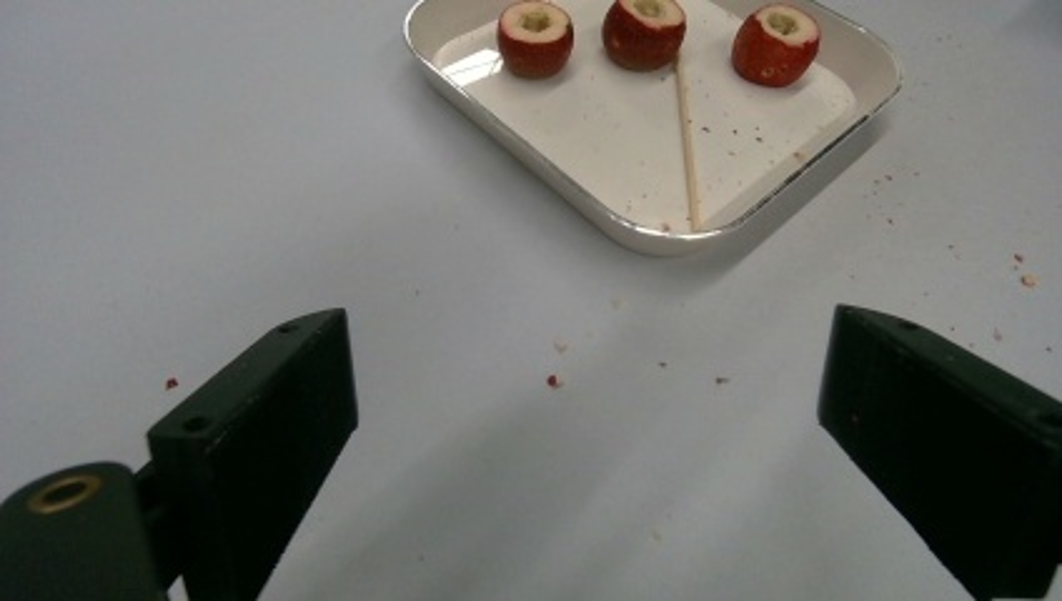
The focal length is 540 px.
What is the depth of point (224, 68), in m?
0.208
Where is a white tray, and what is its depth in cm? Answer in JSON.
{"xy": [587, 123], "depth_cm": 19.8}
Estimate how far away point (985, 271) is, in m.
0.176
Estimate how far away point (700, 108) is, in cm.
20.7
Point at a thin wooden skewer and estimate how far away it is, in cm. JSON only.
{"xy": [680, 76], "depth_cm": 21.4}
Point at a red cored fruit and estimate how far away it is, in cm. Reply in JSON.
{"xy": [775, 41], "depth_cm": 20.1}
